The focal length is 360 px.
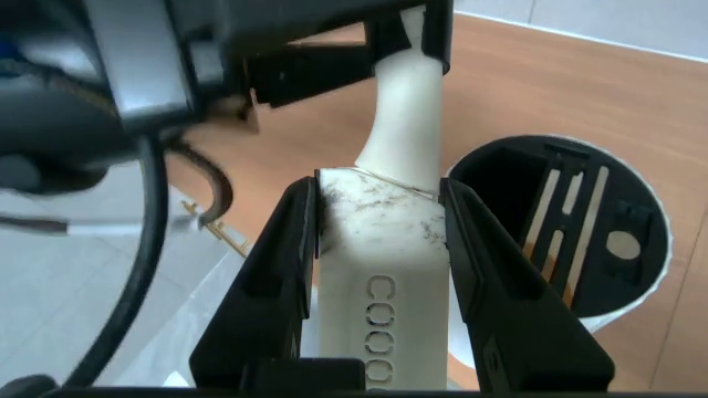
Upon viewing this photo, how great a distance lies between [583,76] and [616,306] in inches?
22.21

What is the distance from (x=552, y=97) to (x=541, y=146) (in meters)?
0.414

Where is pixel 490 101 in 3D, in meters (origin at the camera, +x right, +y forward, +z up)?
(0.243, 0.629, 0.170)

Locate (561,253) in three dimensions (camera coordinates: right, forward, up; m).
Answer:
(0.134, 0.228, -0.035)

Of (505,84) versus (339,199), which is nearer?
(339,199)

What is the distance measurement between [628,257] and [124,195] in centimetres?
114.0

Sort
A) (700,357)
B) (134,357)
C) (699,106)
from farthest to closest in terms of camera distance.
(134,357), (699,106), (700,357)

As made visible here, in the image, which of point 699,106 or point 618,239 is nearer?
point 618,239

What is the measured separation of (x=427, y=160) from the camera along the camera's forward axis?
12.1cm

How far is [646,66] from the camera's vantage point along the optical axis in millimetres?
600

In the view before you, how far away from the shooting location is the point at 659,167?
49.3 centimetres

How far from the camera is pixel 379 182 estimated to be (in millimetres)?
119

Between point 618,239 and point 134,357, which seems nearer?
point 618,239

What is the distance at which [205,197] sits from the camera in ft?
1.956

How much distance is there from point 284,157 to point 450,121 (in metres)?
0.292

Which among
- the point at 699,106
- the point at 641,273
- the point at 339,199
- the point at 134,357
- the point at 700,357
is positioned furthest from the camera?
the point at 134,357

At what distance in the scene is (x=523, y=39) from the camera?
712 mm

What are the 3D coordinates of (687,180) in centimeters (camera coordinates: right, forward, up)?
(44.6, 47.4, 2.3)

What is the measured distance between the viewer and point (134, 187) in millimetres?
1033

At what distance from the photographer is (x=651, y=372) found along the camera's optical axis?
0.365 meters

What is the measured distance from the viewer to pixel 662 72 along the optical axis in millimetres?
589

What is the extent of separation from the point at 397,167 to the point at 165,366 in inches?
67.02

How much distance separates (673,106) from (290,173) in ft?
1.990
